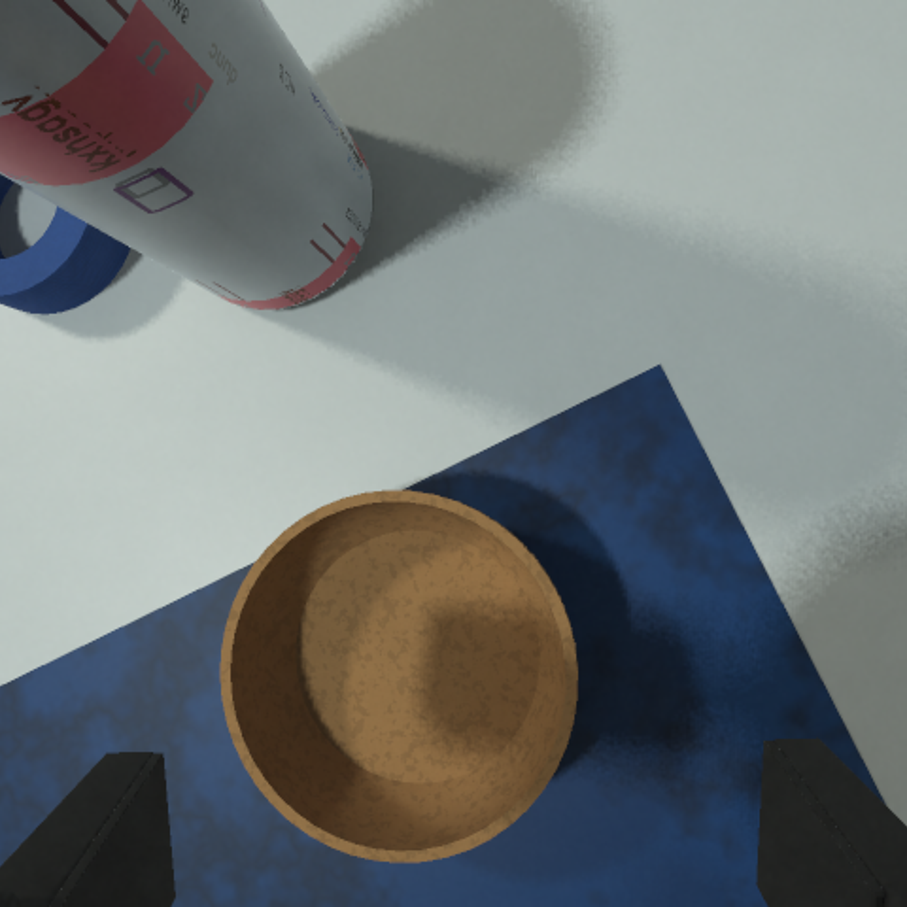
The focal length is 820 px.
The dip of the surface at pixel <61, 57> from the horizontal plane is 90°.
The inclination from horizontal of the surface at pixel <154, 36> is 90°.
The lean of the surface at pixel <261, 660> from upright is 19°.
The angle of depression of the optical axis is 80°.
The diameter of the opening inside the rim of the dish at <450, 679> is 72mm.
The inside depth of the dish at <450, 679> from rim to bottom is 21mm.
